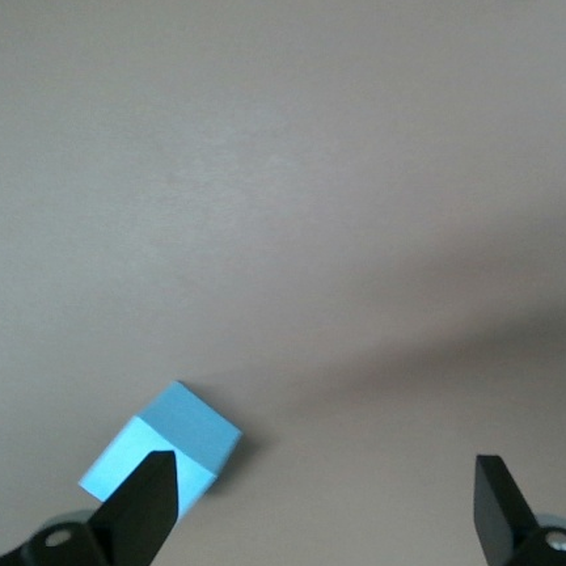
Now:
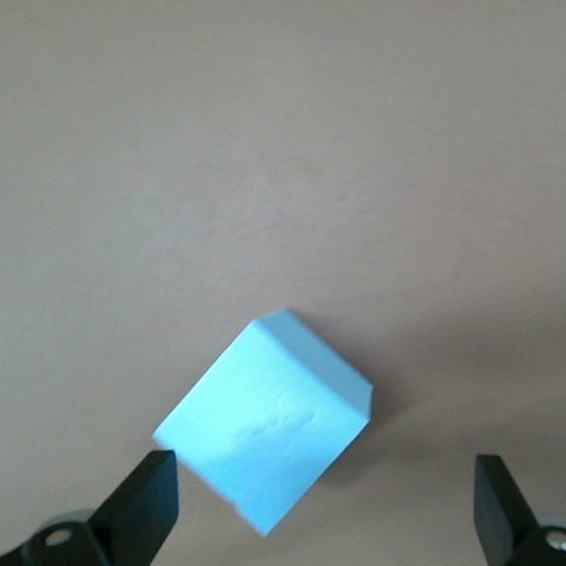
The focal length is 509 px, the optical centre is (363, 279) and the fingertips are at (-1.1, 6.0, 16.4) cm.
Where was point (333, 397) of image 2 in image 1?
[190, 460]
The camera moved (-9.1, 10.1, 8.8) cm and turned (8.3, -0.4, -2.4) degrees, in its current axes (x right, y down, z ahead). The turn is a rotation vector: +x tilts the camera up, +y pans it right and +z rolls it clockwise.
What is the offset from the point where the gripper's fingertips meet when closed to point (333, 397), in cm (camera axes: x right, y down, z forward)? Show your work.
In image 1: (190, 460)
Lens distortion: small
Without the rotation = (190, 460) rotated by (-8.3, 0.4, 2.4) degrees = (173, 540)
Shift in x = 173 - 333 = -160 px
Pixels from centre = 173 - 363 = -190 px
Depth = (focal length × move right - pixels from centre × move ahead) / shift = (509 × (-9.1) - (-190) × 8.8) / (-160) = (-4631.9 - (-1672)) / (-160) = -2959.9 / (-160) = 18.5 cm
Right of the camera = (x - centre x) × depth / focal length = (333 - 363) × 18.5 / 509 = -1.1 cm
Down from the camera = (y - centre y) × depth / focal length = (397 - 279) × 18.5 / 509 = 4.3 cm
From the fingertips = (right, down, depth) - fingertips = (-1.1, 4.3, 18.5) - (-1.1, 6.0, 16.4) = (0.0, -1.7, 2.1) cm
Between the fingers? no
